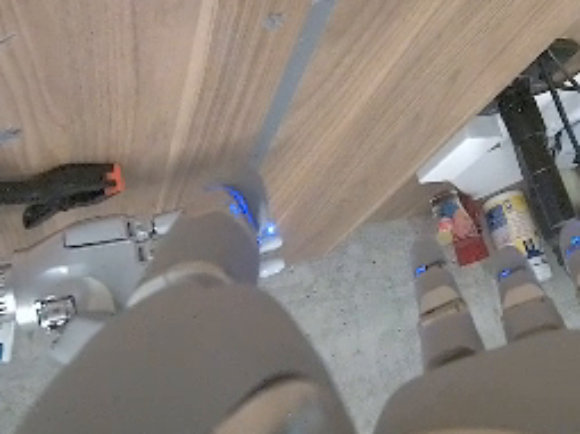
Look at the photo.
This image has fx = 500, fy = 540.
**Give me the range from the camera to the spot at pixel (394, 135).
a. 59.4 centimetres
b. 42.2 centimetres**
a

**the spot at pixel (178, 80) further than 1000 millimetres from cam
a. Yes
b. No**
b

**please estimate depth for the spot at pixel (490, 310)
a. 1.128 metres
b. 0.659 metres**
a

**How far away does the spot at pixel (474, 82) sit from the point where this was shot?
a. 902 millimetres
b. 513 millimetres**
b

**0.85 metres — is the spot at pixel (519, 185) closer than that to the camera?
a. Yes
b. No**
b

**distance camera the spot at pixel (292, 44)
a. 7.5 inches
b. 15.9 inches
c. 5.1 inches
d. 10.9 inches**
b

